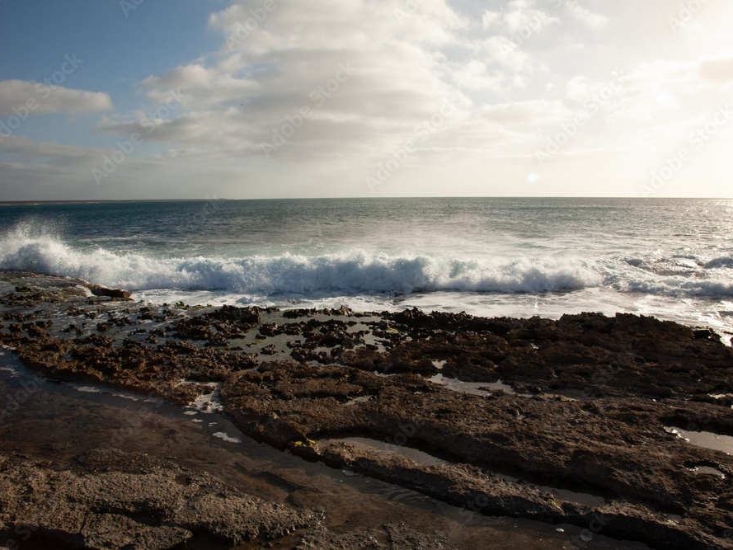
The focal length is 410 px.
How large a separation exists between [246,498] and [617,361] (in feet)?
21.1

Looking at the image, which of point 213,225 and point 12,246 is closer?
point 12,246

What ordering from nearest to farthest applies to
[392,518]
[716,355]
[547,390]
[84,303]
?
[392,518]
[547,390]
[716,355]
[84,303]

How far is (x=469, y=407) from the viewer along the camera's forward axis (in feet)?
17.7

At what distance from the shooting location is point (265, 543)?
10.6ft

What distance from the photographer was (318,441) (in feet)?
15.4

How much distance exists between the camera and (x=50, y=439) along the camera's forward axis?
15.1 ft

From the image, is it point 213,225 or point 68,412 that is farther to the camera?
point 213,225

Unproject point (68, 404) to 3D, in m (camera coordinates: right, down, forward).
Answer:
(-4.05, 1.76, 5.50)

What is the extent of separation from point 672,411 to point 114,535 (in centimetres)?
643

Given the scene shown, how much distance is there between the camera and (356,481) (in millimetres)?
4085

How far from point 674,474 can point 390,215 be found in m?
44.0

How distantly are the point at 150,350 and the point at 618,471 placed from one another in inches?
294

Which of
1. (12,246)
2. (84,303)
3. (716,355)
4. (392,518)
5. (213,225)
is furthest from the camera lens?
(213,225)

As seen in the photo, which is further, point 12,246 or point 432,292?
point 12,246

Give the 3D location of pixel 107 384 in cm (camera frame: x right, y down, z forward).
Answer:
(-392, 166, 614)

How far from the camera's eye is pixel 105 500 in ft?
11.7

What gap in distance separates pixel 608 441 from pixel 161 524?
180 inches

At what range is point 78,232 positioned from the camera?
3410 centimetres

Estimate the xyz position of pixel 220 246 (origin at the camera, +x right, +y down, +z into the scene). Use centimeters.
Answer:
(-849, -163, 2374)

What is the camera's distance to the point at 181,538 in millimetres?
3233

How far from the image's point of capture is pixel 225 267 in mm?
15740

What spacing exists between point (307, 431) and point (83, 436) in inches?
101
